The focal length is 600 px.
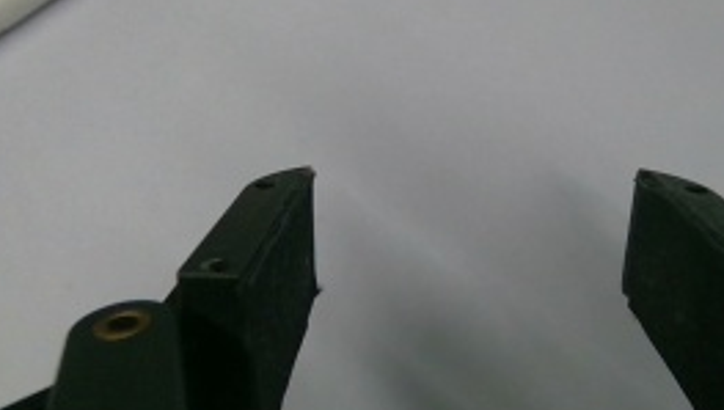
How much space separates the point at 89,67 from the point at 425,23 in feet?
0.30

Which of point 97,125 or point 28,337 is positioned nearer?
point 28,337

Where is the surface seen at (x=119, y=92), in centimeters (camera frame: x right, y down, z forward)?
(-6.4, -3.0, 16.3)

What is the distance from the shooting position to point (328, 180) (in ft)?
0.48

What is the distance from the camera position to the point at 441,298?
0.13m

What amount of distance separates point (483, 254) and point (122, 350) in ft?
0.28

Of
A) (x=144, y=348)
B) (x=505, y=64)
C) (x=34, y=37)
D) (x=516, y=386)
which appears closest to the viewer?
(x=144, y=348)

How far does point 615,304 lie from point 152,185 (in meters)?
0.11

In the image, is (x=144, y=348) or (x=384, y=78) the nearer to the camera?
(x=144, y=348)

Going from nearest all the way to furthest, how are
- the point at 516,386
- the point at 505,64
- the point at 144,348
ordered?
the point at 144,348 < the point at 516,386 < the point at 505,64

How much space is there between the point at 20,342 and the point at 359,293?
0.07 m

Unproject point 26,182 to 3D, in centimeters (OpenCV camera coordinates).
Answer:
(-8.3, -0.6, 15.5)

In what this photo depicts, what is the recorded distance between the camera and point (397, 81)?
0.505ft

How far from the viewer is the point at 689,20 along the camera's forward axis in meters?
0.15

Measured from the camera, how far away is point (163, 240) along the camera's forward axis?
0.14 metres

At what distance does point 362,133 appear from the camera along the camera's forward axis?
0.489 ft

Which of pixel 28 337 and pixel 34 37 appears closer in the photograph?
pixel 28 337

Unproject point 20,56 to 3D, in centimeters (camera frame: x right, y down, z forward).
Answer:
(-9.4, -4.2, 17.1)

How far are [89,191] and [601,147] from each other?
0.12 m

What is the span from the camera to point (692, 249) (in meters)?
0.07

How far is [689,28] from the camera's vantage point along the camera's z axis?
0.15 metres

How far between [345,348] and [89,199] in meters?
0.07

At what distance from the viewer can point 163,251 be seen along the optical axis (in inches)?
5.63
